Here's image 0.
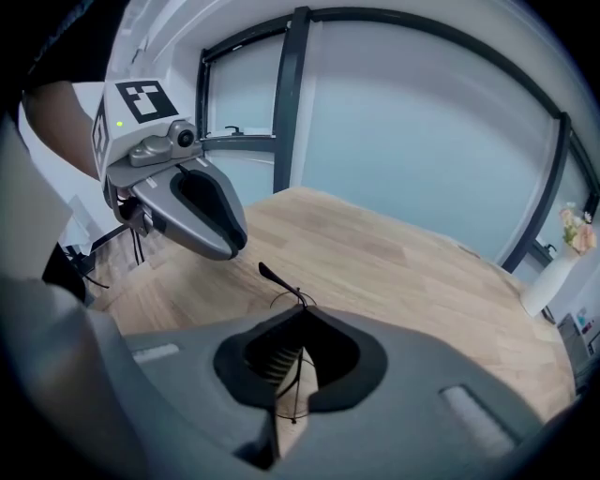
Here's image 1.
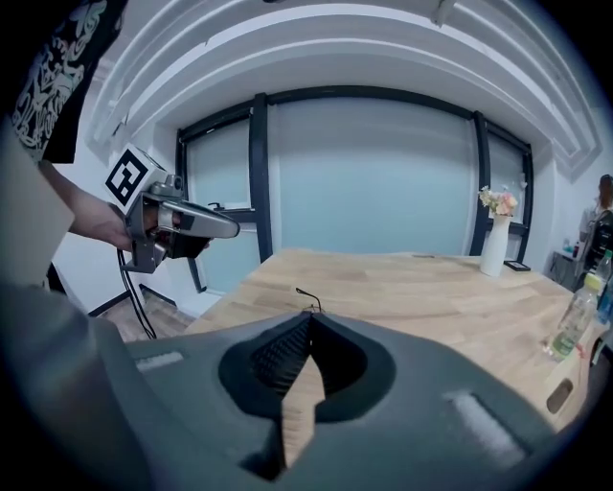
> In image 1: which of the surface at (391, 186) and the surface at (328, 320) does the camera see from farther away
surface at (391, 186)
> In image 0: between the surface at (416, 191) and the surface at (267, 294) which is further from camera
surface at (416, 191)
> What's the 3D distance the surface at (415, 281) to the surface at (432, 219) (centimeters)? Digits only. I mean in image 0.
77.3
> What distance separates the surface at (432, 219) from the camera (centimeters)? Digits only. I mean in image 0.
66.8
